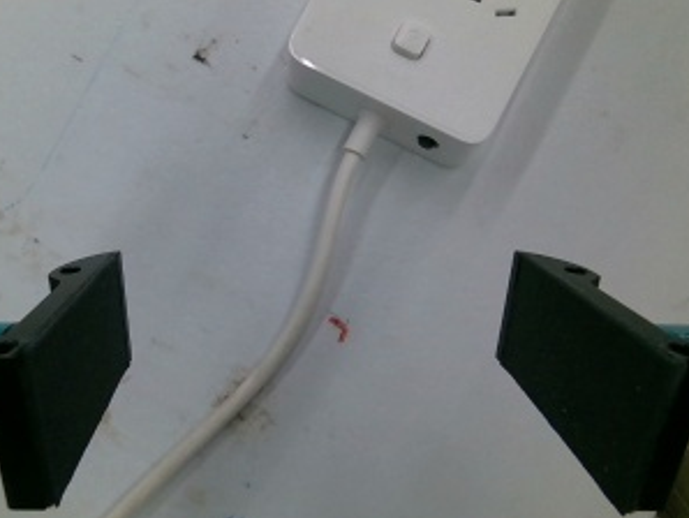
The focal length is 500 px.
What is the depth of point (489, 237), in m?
0.212
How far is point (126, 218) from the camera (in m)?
0.223
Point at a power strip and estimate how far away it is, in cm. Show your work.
Position in the image: (419, 61)
Opposite edges: (292, 82), (516, 82)
Size in pixels = 516 - 292 = 224 px
True size ≈ 8.7 cm
Distance from the camera = focal length · true size / size in pixels = 500 · 8.7 / 224 = 19.4 cm
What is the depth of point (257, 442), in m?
0.211
